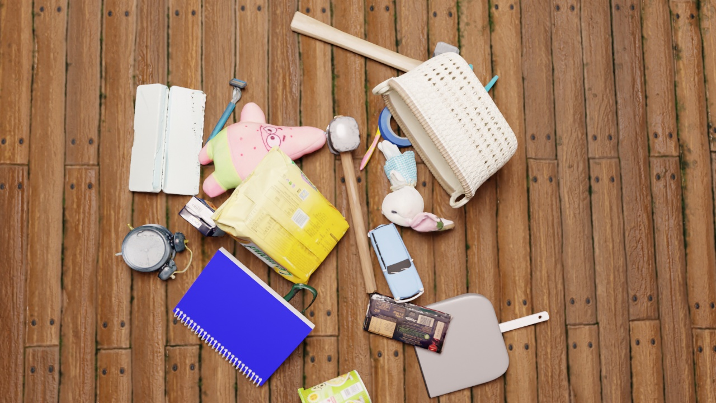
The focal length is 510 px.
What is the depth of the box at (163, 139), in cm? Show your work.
Edge pixels: (174, 86), (166, 193)
Actual size ≈ 19.9 cm
Size in the image = √((174 - 166)² + (193 - 86)²) = 107 px
Depth = focal length · actual size / size in the image = 510 · 19.9 / 107 = 94.9 cm
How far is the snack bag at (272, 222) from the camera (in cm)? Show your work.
Edge pixels: (240, 183), (325, 258)
Actual size ≈ 19.3 cm
Size in the image = √((325 - 240)² + (258 - 183)²) = 113 px
Depth = focal length · actual size / size in the image = 510 · 19.3 / 113 = 87.1 cm
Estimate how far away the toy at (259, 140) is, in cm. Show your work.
Edge pixels: (202, 187), (325, 132)
Actual size ≈ 24.1 cm
Size in the image = √((325 - 202)² + (187 - 132)²) = 135 px
Depth = focal length · actual size / size in the image = 510 · 24.1 / 135 = 91.0 cm
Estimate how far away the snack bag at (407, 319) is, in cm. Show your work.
Edge pixels: (366, 310), (446, 334)
Actual size ≈ 15.2 cm
Size in the image = √((446 - 366)² + (334 - 310)²) = 84 px
Depth = focal length · actual size / size in the image = 510 · 15.2 / 84 = 92.3 cm
